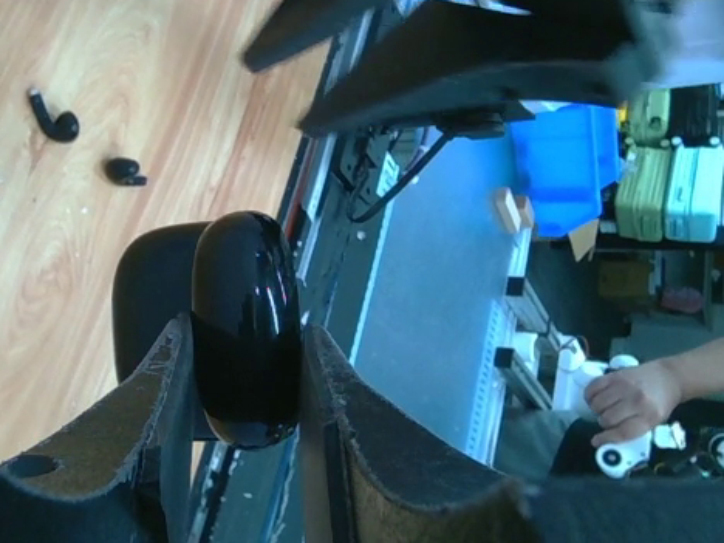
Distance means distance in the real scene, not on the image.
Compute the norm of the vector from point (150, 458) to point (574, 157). 38.4 inches
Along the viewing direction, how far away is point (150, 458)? 3.0 inches
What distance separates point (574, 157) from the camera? 38.6 inches
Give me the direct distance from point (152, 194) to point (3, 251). 4.2 inches
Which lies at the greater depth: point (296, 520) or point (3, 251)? point (296, 520)
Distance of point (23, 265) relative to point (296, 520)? 12.8 inches
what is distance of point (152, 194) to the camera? 15.6 inches
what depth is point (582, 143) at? 38.1 inches
